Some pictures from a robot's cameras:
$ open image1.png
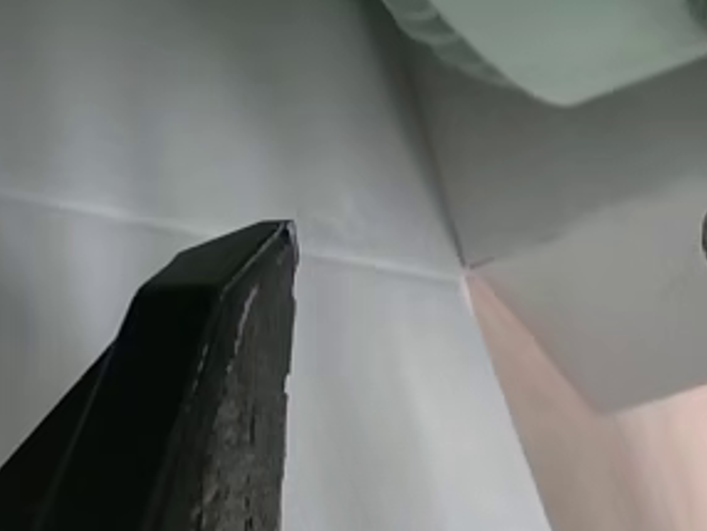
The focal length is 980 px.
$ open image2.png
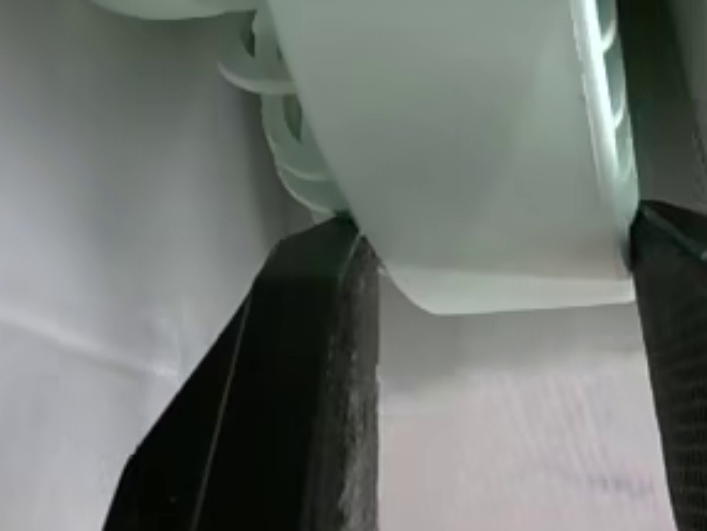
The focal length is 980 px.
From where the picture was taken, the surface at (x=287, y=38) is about seven centimetres away.
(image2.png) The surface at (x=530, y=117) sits eight centimetres from the camera.
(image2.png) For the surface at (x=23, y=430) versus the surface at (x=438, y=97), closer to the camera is the surface at (x=438, y=97).
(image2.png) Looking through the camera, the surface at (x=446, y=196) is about eight centimetres away.
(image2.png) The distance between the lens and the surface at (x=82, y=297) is eleven centimetres.
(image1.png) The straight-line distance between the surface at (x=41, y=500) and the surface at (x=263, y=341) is three centimetres.
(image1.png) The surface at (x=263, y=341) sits nine centimetres from the camera.
